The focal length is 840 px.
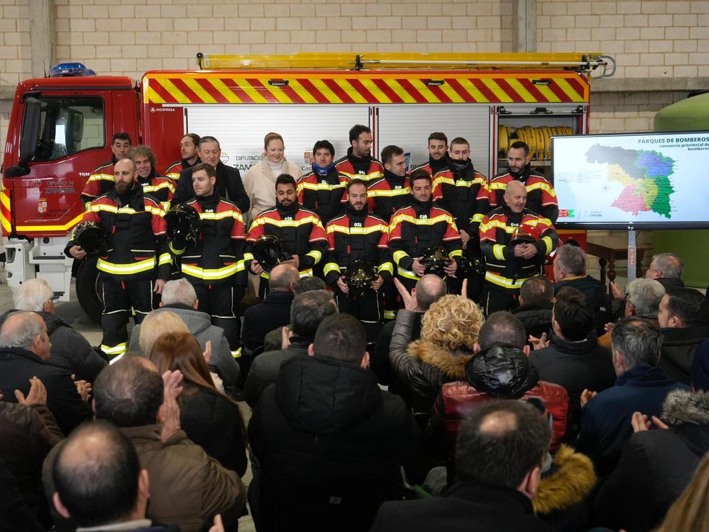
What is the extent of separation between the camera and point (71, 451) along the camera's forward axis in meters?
2.07

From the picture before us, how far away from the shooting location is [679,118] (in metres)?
11.6

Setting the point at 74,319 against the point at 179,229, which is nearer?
the point at 179,229

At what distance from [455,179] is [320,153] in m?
1.36

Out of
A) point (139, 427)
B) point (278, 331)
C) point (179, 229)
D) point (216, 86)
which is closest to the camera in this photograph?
point (139, 427)

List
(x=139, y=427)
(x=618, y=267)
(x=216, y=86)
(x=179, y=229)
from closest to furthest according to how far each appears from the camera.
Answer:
(x=139, y=427) → (x=179, y=229) → (x=216, y=86) → (x=618, y=267)

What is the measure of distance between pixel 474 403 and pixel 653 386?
759 mm

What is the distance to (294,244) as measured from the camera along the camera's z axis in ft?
23.9

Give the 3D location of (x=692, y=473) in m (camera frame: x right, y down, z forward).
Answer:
(1.06, 0.65, 2.66)

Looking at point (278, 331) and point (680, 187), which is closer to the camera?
point (278, 331)

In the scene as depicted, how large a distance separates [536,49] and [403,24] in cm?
208

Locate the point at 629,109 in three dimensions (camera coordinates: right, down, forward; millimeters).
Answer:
(4345, -2473, 13341)

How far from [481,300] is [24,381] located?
4578 millimetres

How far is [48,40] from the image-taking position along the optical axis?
12.4 m

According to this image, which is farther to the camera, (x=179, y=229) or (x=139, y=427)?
(x=179, y=229)

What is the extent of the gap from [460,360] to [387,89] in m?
5.49

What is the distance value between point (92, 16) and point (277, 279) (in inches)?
341

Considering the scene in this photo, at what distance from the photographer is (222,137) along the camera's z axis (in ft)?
28.6

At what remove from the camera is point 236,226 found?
704 centimetres

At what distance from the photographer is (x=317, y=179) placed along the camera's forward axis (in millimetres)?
8026

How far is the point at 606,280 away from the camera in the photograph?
1170cm

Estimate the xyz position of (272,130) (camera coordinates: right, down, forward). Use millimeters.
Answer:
(-861, -1419, 8742)

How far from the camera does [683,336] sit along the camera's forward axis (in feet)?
14.0
